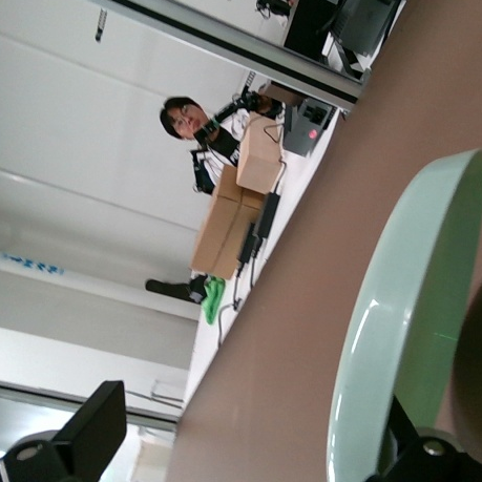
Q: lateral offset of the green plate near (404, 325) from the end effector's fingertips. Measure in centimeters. right by 5.6
